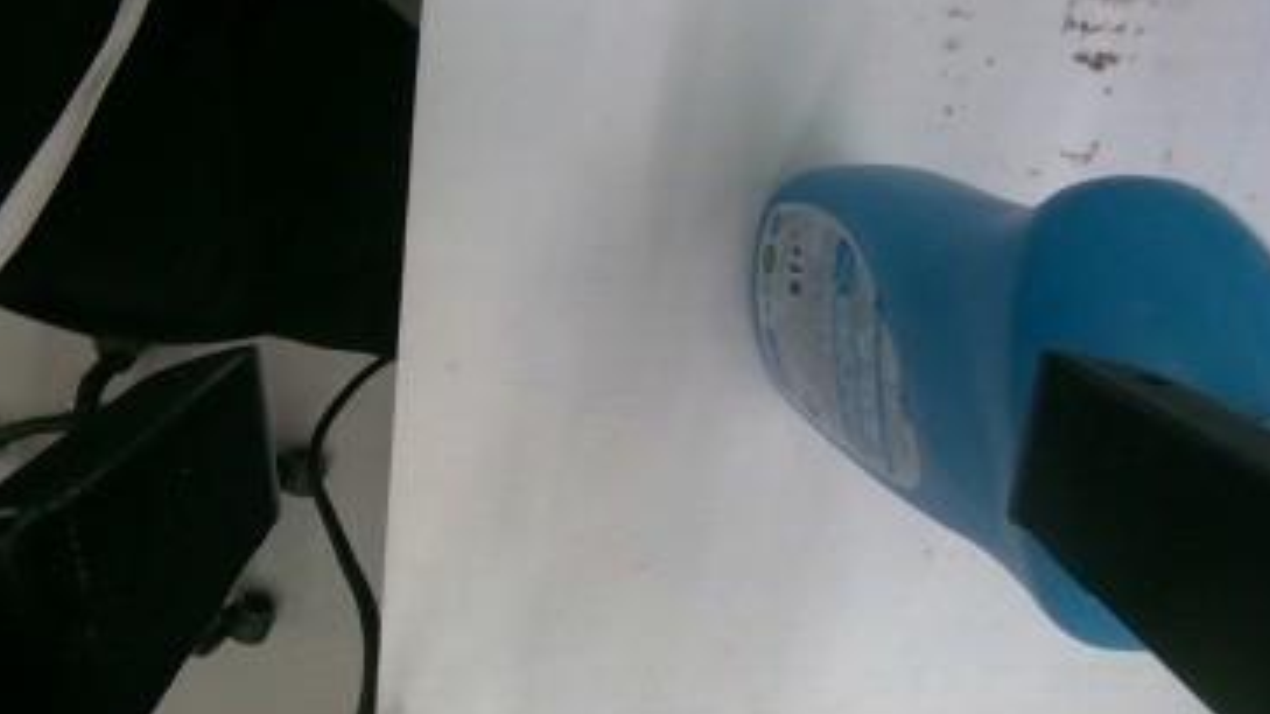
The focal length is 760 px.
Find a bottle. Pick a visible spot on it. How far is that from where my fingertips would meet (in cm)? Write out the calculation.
Where the fingertips would meet: at (629, 372), depth ~ 11.2 cm
Bottle: at (984, 344), depth ~ 13.2 cm
Forward = object depth - fingertip depth = 13.2 - 11.2 = 2.0 cm
Right of the fingertips ~ 6.3 cm
Down from the fingertips ~ -0.4 cm
Distance = sqrt(forward**2 + right**2 + down**2) = sqrt(2.0**2 + 6.3**2 + (-0.4)**2) = 6.6 cm
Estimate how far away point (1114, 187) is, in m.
0.134
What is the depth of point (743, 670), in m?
0.313
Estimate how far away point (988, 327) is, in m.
0.130
